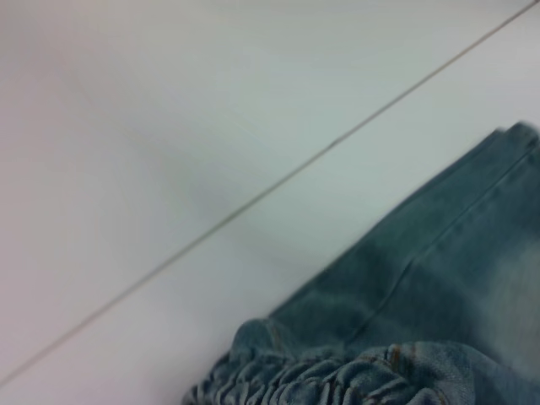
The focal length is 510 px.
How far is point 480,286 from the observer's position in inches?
15.30

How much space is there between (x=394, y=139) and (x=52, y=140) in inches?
13.35

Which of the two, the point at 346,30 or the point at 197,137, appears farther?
the point at 346,30

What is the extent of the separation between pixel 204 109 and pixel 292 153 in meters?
0.11

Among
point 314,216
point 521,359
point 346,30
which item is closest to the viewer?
point 521,359

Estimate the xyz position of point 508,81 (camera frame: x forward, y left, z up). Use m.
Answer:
(0.580, -0.272, 0.138)

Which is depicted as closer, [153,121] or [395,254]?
[395,254]

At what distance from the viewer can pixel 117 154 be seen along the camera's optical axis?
500 millimetres

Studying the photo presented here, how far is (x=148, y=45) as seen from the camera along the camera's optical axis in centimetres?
62.9

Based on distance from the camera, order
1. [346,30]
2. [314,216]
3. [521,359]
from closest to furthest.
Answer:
[521,359], [314,216], [346,30]

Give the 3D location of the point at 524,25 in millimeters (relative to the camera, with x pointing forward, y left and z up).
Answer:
(660, -331, 229)

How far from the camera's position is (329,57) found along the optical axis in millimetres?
613

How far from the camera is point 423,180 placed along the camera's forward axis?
47.7cm

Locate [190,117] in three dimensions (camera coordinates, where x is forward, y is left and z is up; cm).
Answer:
(53.8, 7.7, 9.1)

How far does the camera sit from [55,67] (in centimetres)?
59.3

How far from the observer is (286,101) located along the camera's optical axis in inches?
21.92

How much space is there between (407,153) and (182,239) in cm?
23.3

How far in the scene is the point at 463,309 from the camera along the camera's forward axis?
376 mm

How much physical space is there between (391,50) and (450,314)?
36.5cm

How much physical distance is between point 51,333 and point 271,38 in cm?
43.2

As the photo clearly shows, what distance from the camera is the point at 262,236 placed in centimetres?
43.5

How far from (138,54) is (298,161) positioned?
10.18 inches

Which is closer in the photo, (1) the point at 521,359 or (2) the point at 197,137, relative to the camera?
(1) the point at 521,359
